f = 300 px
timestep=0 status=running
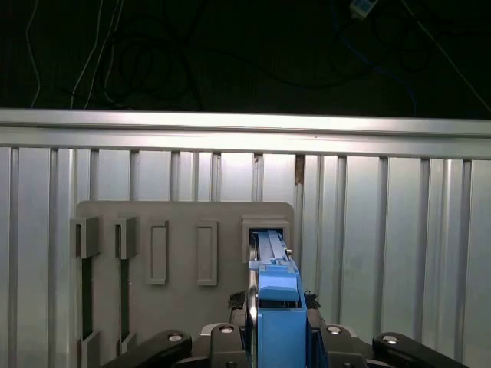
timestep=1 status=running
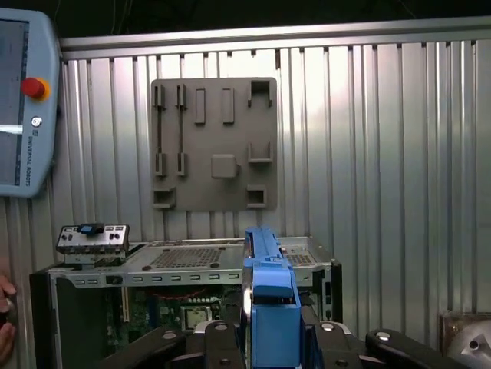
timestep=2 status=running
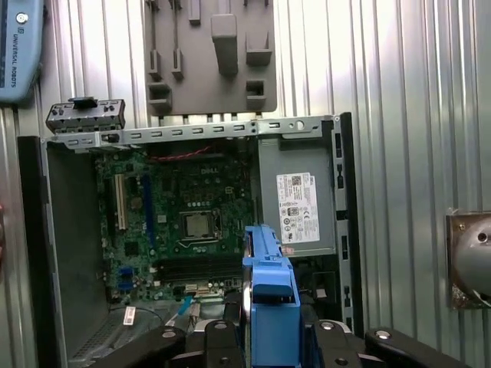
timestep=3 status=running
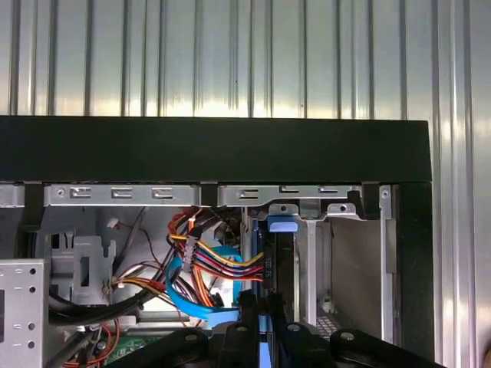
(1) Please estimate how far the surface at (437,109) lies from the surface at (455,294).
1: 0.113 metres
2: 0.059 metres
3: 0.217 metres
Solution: 3
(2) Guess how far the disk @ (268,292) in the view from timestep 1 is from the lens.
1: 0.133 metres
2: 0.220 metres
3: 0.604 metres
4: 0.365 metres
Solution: 1
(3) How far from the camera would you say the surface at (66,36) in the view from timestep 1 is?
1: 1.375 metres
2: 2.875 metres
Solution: 1
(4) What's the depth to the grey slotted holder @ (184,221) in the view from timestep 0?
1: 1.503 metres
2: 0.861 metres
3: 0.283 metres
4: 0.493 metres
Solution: 3
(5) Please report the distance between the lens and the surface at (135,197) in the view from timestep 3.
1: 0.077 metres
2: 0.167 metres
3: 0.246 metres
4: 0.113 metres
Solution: 2
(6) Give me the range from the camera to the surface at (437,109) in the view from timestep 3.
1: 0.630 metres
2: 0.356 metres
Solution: 2
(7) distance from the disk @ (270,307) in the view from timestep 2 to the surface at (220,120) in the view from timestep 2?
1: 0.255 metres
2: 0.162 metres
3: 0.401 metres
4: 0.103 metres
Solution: 3
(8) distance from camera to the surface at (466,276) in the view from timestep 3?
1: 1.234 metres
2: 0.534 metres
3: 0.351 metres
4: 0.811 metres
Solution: 3
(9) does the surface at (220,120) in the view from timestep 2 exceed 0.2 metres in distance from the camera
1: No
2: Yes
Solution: 2
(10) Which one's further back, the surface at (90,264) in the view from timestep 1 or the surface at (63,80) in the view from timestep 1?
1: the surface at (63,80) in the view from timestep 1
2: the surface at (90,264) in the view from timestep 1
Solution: 1
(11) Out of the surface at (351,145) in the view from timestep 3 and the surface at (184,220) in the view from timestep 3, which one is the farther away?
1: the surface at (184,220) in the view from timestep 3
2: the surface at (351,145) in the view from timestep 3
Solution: 1
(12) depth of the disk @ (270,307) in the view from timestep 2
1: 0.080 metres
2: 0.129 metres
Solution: 2
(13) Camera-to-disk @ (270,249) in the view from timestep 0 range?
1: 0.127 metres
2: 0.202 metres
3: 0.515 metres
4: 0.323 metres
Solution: 2
